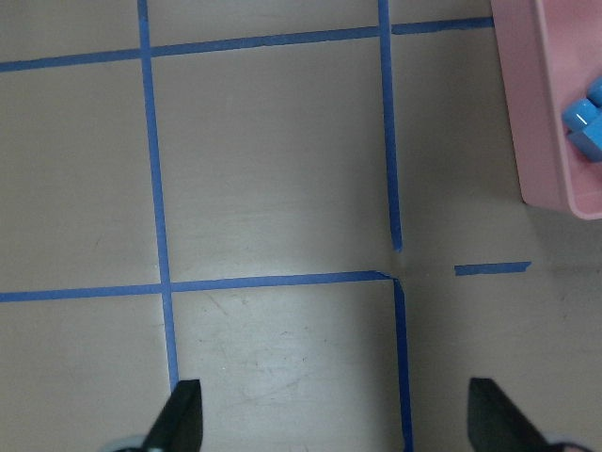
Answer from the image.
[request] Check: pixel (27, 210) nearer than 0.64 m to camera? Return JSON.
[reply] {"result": true}
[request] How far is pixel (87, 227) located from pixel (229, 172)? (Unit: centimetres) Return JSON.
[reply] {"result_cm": 16.2}
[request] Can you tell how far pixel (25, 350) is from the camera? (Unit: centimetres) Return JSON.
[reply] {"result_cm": 47.0}
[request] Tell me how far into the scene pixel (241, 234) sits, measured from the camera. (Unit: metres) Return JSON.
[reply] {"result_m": 0.448}
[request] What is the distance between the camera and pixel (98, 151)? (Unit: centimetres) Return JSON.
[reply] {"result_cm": 45.2}
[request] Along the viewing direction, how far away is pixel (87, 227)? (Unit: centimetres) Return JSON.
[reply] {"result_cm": 45.8}
